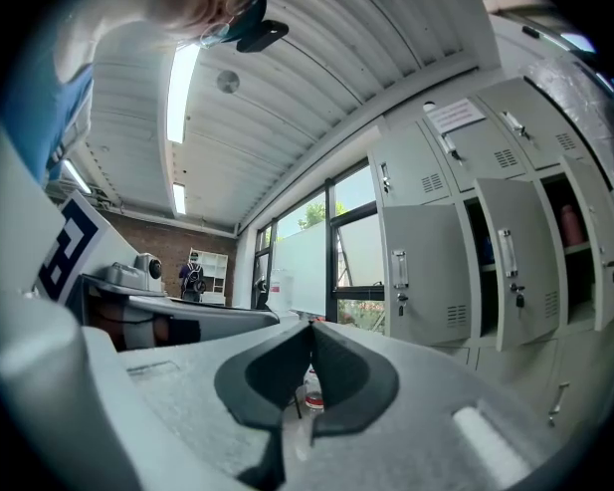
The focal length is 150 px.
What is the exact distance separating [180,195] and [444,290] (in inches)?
142.43

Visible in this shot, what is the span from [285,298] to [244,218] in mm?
3394

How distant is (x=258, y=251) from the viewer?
3987 millimetres

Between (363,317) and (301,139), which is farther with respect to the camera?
(301,139)

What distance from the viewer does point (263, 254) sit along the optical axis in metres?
3.68

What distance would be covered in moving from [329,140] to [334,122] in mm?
260

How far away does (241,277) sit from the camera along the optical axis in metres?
3.84

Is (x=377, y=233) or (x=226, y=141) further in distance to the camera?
(x=226, y=141)

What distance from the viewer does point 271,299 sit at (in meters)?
1.52

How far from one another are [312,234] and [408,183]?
1802 mm

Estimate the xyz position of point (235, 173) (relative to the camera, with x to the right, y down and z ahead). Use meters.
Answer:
(-1.297, -1.289, 2.428)

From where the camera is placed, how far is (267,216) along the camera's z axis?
3408mm

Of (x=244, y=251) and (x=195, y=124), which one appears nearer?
(x=195, y=124)

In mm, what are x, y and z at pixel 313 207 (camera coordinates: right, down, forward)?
(113, -623, 2423)

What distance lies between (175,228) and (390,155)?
17.731ft

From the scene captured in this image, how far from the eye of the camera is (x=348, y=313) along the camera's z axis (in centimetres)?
166.5

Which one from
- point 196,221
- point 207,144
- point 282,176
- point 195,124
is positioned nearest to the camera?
point 195,124

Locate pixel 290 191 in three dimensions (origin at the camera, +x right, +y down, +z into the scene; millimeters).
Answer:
(-290, -911, 2460)

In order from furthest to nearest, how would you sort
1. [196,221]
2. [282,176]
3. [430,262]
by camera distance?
[196,221] > [282,176] > [430,262]

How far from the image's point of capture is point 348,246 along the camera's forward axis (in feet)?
5.83

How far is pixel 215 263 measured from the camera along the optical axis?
419.4 cm

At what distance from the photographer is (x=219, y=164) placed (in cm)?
217.1

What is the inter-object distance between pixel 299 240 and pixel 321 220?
23.07 inches
